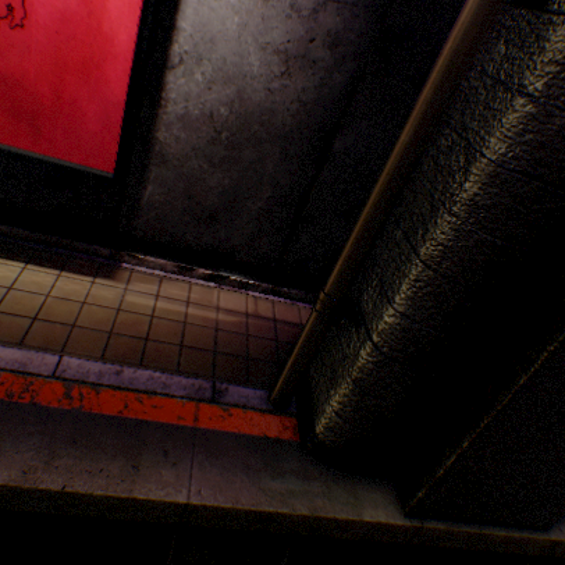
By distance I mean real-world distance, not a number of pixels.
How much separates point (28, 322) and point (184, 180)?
2.05 meters

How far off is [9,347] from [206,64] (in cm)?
310

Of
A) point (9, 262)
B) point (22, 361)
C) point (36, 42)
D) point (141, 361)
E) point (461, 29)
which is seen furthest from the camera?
point (9, 262)

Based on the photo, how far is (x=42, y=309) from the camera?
4.32 m

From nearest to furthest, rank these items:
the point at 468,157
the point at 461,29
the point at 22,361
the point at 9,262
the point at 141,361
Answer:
the point at 461,29 → the point at 468,157 → the point at 22,361 → the point at 141,361 → the point at 9,262

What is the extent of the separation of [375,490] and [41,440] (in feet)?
9.05

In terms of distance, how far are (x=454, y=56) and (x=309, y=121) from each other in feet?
7.05

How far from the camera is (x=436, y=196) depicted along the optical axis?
3.01 m

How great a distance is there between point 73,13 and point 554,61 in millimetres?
3283

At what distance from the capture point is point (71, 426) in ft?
11.8

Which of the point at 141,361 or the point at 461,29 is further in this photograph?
the point at 141,361

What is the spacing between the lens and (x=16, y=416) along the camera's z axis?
3492mm

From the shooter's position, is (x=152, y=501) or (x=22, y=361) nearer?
(x=152, y=501)

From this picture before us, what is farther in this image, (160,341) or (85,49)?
(160,341)

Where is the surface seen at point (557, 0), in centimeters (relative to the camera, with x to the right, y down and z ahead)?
(148, -152, 226)

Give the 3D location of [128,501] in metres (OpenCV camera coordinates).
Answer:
(-1.12, 1.57, 3.40)

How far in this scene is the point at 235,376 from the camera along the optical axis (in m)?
4.51

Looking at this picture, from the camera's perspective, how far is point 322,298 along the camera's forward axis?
3638mm

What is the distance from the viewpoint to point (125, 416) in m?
3.80

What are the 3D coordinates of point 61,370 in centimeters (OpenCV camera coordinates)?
(-189, 74, 390)

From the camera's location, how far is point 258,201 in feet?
16.6

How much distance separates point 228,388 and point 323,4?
12.1ft

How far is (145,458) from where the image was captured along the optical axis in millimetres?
3595
